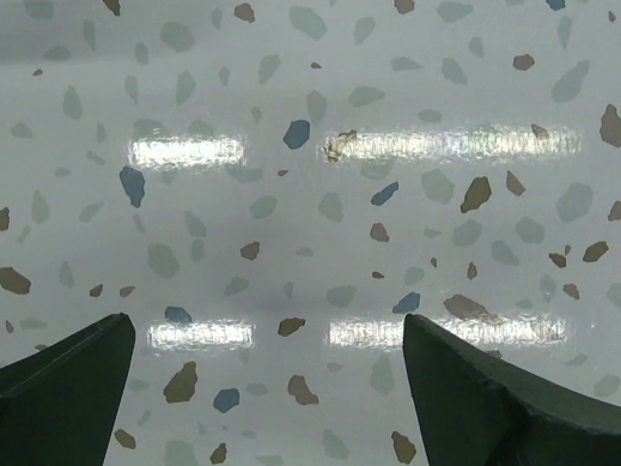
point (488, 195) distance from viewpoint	24.0 centimetres
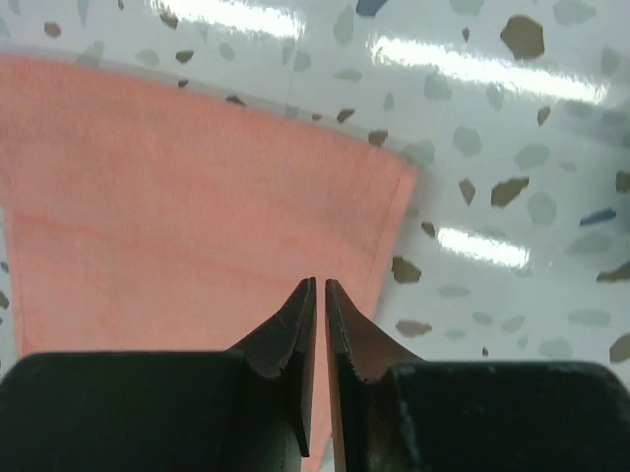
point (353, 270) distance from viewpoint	23.0 centimetres
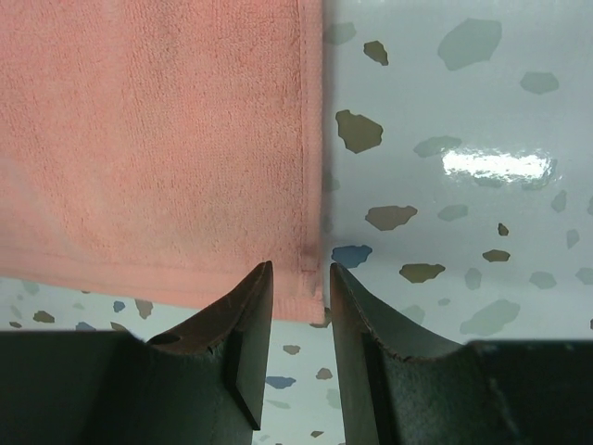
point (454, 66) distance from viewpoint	12.4 centimetres
